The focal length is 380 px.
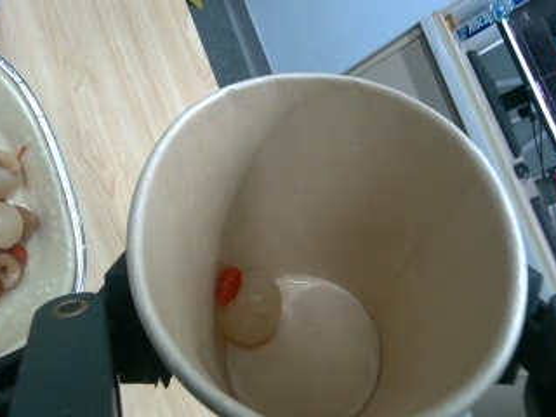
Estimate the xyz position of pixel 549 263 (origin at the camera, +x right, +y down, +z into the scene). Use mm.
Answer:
(891, 180, 1243)

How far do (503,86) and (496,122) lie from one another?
1.578 feet

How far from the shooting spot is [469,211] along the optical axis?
8.6 centimetres

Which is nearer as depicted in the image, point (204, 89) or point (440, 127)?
point (440, 127)

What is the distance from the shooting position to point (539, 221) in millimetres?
1315

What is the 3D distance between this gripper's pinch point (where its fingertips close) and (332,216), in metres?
0.026

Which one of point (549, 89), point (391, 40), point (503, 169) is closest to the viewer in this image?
point (503, 169)

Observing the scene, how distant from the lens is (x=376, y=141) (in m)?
0.103

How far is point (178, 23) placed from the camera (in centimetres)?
45.7

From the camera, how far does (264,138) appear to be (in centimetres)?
10.7

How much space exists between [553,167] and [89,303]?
1.789 m

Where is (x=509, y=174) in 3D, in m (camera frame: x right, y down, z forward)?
(0.753, -0.110, 1.233)

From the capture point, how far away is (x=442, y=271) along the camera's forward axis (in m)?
0.094

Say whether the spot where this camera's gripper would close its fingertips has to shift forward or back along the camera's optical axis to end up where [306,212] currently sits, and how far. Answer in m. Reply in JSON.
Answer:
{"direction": "forward", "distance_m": 0.024}

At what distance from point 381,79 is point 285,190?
141.2cm

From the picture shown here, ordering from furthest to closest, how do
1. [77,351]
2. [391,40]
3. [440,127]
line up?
[391,40], [440,127], [77,351]

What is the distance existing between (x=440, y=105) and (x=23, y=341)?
1.390 metres

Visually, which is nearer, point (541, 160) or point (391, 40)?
point (391, 40)

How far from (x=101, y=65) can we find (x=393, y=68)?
123.2 centimetres

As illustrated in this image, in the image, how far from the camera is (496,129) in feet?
4.307

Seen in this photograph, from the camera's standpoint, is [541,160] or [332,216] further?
[541,160]

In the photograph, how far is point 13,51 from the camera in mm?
295

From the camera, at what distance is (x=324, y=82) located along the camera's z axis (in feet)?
0.315

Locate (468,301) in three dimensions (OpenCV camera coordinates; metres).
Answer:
(0.041, 0.020, 0.082)

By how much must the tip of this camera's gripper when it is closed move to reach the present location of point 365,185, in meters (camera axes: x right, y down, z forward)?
(0.020, -0.016, 0.004)

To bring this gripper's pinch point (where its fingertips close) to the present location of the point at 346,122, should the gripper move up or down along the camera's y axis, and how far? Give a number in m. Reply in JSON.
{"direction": "up", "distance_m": 0.032}

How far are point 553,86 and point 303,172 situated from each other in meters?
1.745
